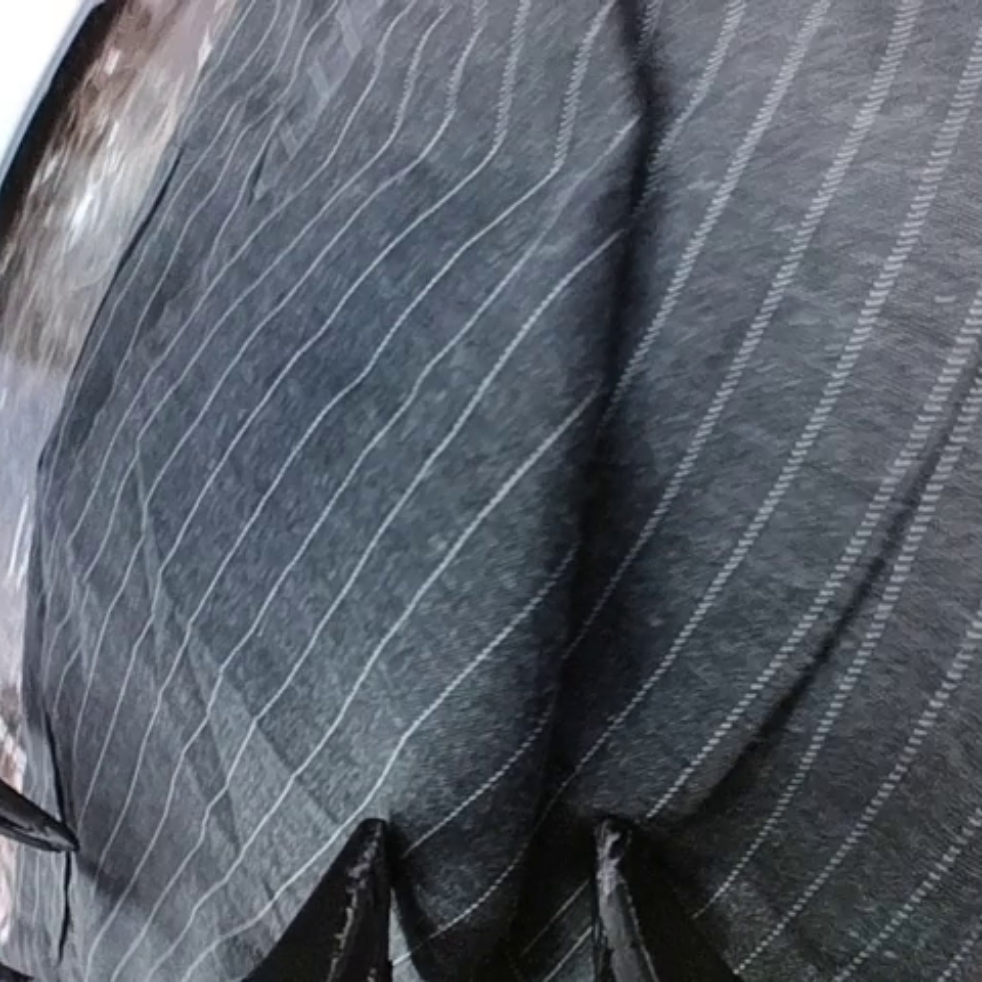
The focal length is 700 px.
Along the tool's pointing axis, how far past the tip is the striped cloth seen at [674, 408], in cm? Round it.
Roughly 3 centimetres
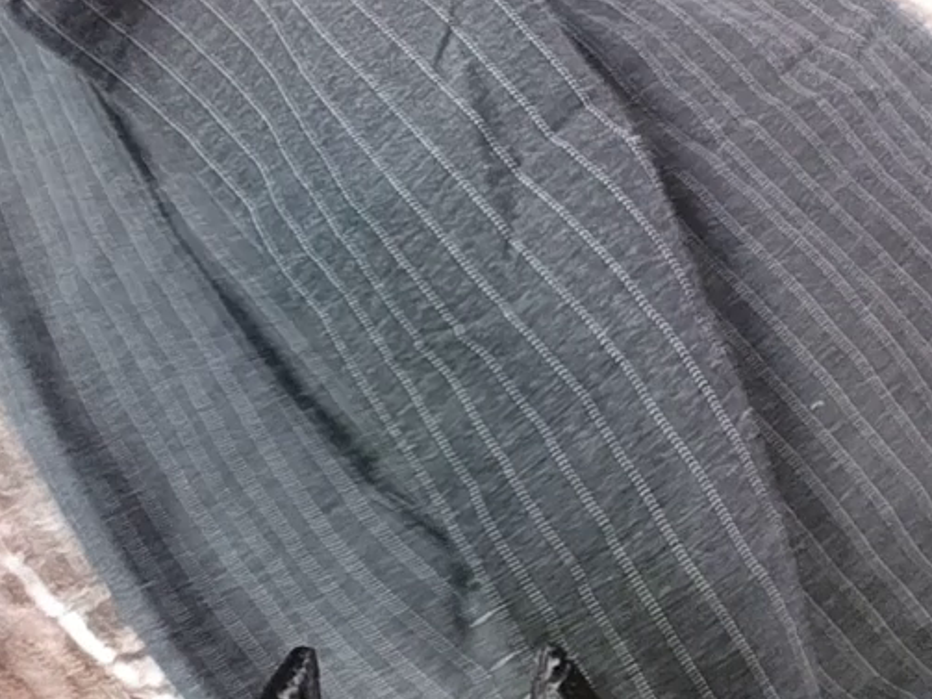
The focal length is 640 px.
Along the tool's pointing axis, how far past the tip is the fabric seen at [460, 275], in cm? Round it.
Roughly 10 centimetres
